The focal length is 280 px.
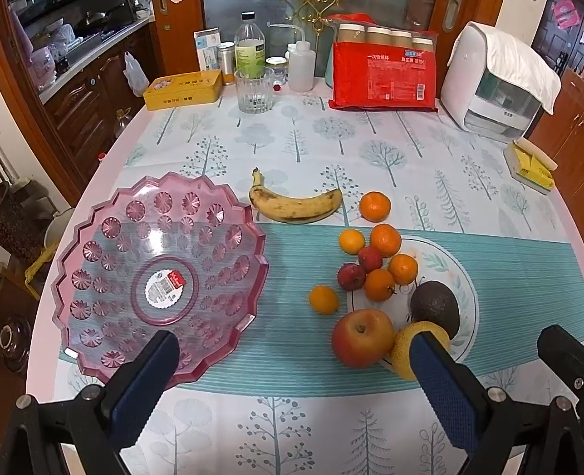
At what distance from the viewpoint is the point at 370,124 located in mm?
559

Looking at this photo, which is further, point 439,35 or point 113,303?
point 439,35

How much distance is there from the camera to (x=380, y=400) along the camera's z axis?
0.884 ft

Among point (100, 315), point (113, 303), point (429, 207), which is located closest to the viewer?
point (100, 315)

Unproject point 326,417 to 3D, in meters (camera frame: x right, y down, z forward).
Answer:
(0.039, 0.196, 0.259)

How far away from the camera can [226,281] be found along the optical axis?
31.6 cm

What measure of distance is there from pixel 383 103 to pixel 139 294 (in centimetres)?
60.9

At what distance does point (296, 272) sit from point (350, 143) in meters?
0.294

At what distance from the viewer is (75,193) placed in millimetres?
1054

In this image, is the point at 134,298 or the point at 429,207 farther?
the point at 429,207

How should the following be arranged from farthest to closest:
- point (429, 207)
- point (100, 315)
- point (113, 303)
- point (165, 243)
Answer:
1. point (429, 207)
2. point (165, 243)
3. point (113, 303)
4. point (100, 315)

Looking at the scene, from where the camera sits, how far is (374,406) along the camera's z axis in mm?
266

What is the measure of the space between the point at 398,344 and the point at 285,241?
0.655ft

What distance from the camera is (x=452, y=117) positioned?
2.067ft

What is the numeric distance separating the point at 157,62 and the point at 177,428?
7.978 ft

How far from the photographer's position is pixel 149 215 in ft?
1.171

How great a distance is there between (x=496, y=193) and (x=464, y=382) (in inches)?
22.57

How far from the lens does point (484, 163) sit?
1.731ft

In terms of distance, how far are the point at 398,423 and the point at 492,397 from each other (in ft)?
0.857

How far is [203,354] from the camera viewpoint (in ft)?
0.786

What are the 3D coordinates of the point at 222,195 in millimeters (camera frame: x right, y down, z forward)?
(-87, -53, 339)

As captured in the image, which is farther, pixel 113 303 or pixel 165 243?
pixel 165 243

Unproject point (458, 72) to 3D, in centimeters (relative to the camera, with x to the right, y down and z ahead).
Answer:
(42.0, -42.8, 52.5)
